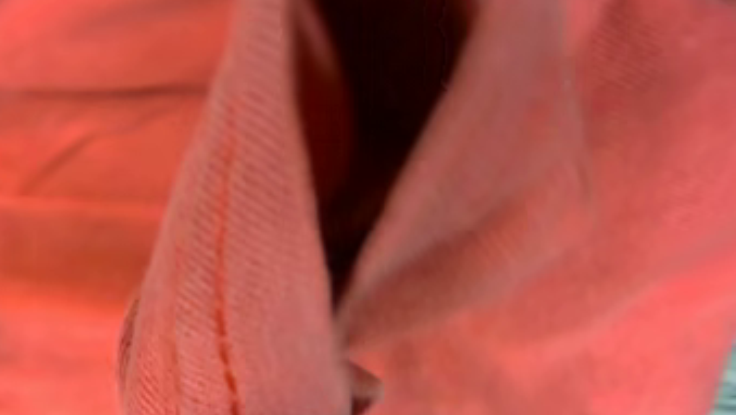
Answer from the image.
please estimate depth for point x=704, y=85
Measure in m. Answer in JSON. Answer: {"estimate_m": 0.144}
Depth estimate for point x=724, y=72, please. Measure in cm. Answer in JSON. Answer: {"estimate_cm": 14.5}
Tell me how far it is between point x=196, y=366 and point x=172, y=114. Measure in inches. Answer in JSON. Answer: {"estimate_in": 3.8}
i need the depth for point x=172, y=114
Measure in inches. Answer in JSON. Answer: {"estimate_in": 6.2}
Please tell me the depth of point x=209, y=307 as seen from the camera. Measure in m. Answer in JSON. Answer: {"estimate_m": 0.072}
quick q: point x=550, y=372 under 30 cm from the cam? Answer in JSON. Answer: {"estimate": true}
